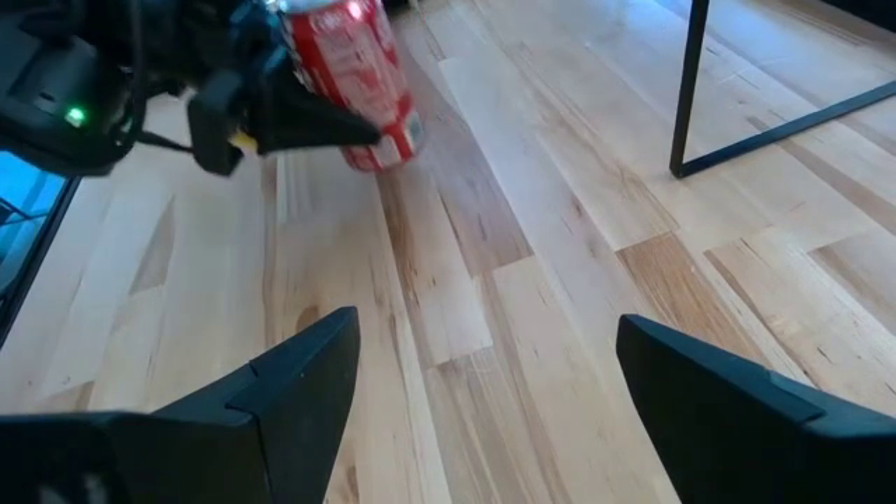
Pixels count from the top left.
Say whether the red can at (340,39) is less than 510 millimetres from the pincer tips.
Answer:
yes
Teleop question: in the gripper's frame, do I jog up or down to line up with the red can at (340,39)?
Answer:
up
